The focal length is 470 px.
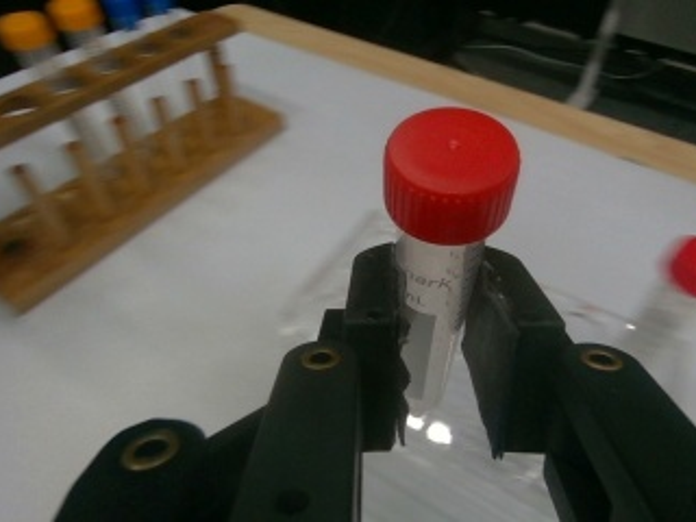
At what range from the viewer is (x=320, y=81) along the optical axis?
0.476 m

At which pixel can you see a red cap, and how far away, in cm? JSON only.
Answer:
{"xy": [449, 177], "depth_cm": 5.4}

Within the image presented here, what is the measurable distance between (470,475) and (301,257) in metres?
0.169

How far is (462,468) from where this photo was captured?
0.742 ft

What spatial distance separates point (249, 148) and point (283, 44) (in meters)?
0.207

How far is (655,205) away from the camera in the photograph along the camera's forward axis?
349 millimetres

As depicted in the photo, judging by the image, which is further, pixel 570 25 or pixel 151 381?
pixel 570 25

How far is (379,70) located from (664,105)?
5.149 ft

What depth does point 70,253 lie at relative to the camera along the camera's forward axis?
30.5 cm

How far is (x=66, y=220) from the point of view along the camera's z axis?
32.2cm

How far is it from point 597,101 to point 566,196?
153.9 cm

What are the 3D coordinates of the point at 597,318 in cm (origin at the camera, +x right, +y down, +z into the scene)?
(10.9, 2.5, 19.7)

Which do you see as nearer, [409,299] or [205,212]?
[409,299]

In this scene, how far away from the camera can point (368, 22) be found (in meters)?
1.539

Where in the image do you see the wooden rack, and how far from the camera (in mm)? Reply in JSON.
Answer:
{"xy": [90, 177], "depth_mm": 296}

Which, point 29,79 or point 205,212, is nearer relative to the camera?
point 205,212

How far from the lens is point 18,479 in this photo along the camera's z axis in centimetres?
23.0

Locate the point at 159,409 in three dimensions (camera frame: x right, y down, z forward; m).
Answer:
(-0.096, 0.076, 0.250)

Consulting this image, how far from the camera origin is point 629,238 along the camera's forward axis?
32.6 cm
